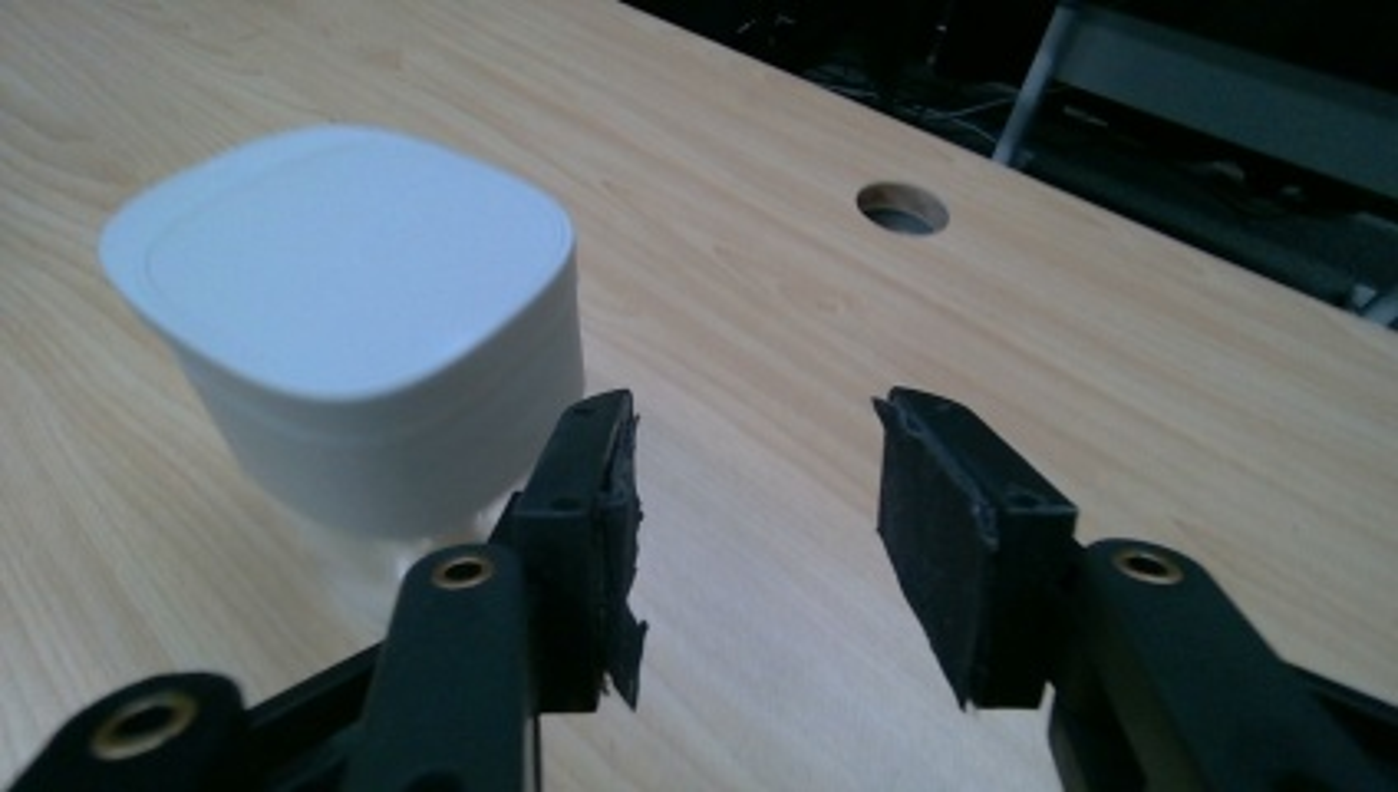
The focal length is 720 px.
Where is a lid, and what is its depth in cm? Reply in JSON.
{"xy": [337, 255], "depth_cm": 13.8}
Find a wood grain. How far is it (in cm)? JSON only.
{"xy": [1185, 387], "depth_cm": 30.8}
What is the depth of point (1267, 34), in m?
1.305
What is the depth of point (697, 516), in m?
0.245
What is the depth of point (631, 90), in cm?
44.3
